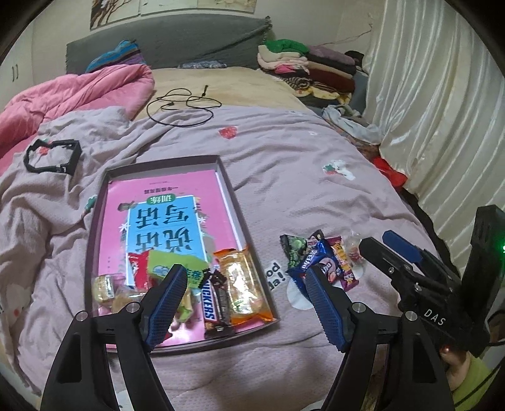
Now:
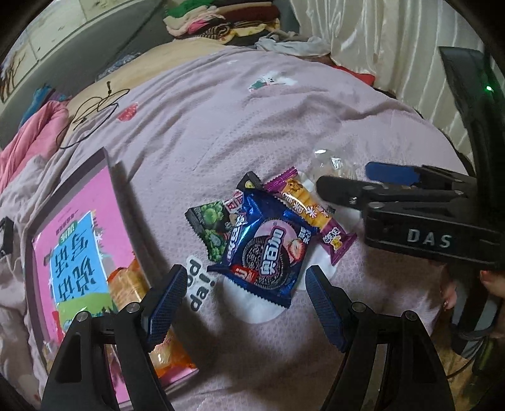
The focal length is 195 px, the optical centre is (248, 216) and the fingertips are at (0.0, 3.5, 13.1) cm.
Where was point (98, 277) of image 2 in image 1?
[195, 247]
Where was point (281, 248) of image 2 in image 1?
[326, 273]
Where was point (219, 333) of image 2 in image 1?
[280, 308]
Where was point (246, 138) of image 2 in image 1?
[321, 208]
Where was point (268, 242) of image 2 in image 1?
[323, 267]
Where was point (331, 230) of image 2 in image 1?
[349, 274]
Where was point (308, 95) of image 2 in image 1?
[359, 194]
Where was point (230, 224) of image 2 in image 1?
[305, 252]
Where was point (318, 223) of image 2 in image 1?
[344, 268]
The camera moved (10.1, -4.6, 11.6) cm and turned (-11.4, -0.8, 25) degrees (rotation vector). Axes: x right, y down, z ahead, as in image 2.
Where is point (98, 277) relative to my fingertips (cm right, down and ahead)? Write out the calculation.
In image 1: (195, 247)
Lens distortion: too large to triangulate
Estimated depth ≈ 15.4 cm
Right of the camera ≈ -15.9 cm
Down from the camera ≈ 6.4 cm
Offset = (right, down, depth) - fingertips = (-15.9, 6.4, 15.4) - (0.0, 3.5, 13.1) = (-15.9, 2.9, 2.3) cm
Between the fingers? no
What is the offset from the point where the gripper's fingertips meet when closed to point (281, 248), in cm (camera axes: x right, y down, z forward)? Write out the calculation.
In image 1: (326, 273)
Lens distortion: too large to triangulate
Estimated depth ≈ 13.6 cm
Right of the camera = (x - centre x) × depth / focal length = (281 - 248) × 13.6 / 195 = 2.3 cm
Down from the camera = (y - centre y) × depth / focal length = (248 - 216) × 13.6 / 195 = 2.2 cm
Offset = (right, down, depth) - fingertips = (2.3, 2.2, 13.6) - (0.0, 3.5, 13.1) = (2.3, -1.3, 0.5) cm
Between the fingers? maybe
